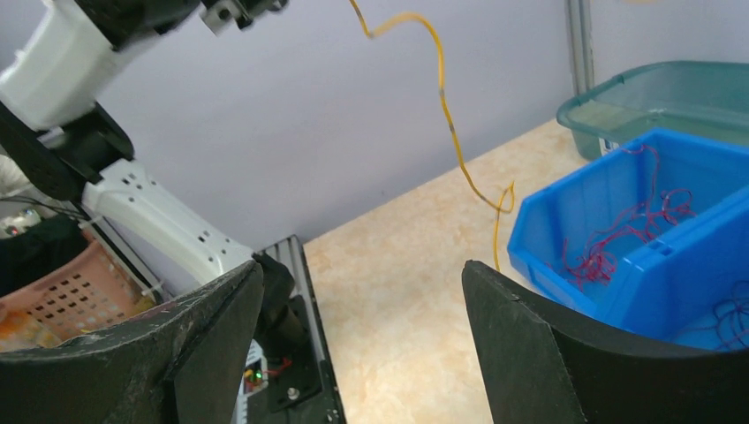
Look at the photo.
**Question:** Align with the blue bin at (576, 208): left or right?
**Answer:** right

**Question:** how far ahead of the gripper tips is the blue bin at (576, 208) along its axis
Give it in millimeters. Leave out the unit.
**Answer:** 234

